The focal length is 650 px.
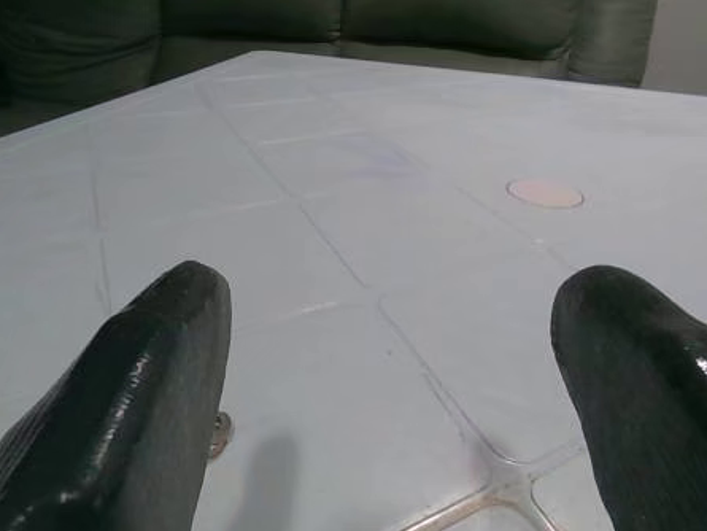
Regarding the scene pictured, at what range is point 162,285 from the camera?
89mm

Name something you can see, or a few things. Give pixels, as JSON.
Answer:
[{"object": "keys", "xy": [221, 433]}]

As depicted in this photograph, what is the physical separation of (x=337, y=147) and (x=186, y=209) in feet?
0.53

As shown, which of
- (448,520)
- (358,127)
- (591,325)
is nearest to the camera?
(591,325)

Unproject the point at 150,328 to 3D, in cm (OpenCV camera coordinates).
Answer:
(-2.3, 0.7, 7.4)

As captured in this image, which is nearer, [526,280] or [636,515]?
[636,515]

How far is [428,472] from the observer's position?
199 mm

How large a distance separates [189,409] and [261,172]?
1.203 ft

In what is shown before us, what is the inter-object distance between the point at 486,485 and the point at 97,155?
0.36 metres

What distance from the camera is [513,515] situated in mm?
185

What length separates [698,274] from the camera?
13.08 inches

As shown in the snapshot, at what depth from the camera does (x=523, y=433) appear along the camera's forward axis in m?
0.22

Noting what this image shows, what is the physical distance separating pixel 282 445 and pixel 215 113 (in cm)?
41.5

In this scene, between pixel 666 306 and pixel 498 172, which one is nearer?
pixel 666 306

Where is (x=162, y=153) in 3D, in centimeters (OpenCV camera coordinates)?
(-13.7, -8.0, 46.1)

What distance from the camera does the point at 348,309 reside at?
11.12 inches

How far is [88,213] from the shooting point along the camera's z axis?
0.36 metres

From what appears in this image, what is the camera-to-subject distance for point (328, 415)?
0.720ft
